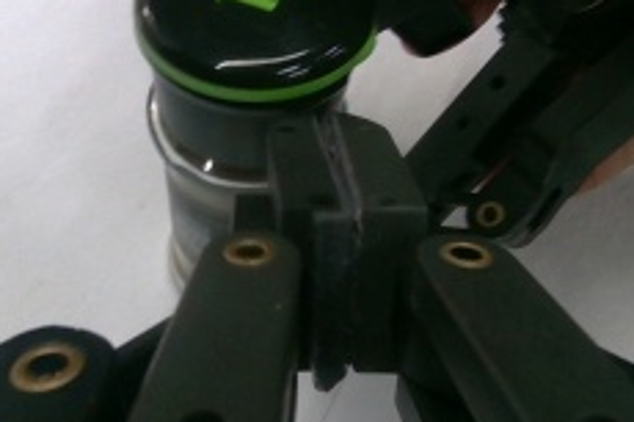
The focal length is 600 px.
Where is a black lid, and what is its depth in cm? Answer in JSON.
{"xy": [252, 4], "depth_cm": 10.2}
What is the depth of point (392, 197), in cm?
8.7
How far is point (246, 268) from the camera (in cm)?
7.7
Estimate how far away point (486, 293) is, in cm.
7.2
